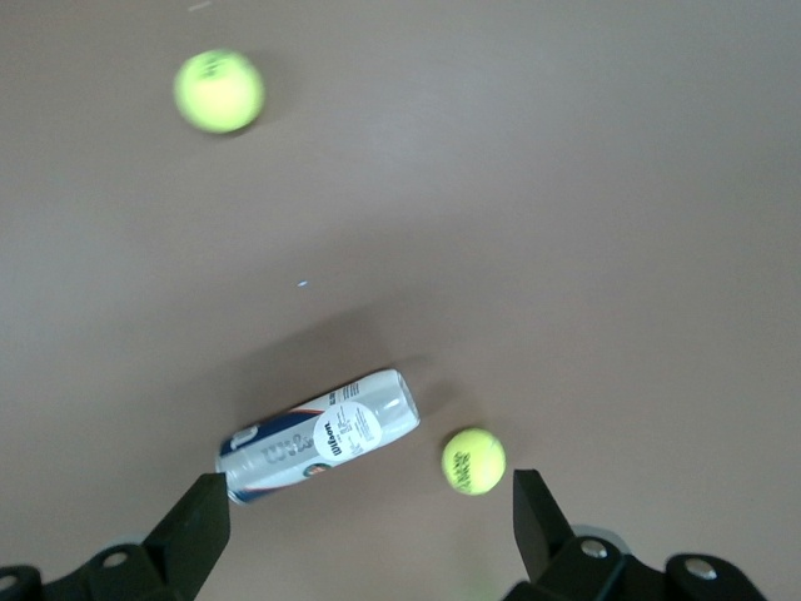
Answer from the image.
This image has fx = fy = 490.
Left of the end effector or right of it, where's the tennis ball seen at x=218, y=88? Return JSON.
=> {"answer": "left"}
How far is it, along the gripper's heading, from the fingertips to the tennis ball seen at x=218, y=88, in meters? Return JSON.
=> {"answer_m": 0.285}
